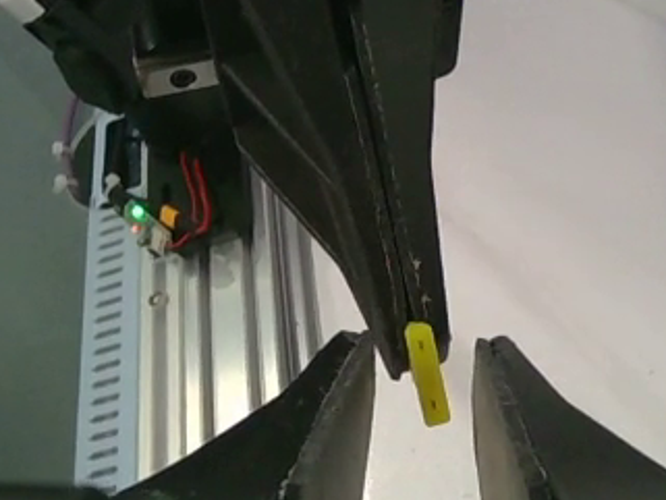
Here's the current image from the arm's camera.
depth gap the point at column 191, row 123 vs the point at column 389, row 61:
39 cm
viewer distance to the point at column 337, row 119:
15 cm
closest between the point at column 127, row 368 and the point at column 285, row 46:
the point at column 285, row 46
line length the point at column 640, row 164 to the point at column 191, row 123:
29 cm
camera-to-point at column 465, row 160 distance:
49 cm
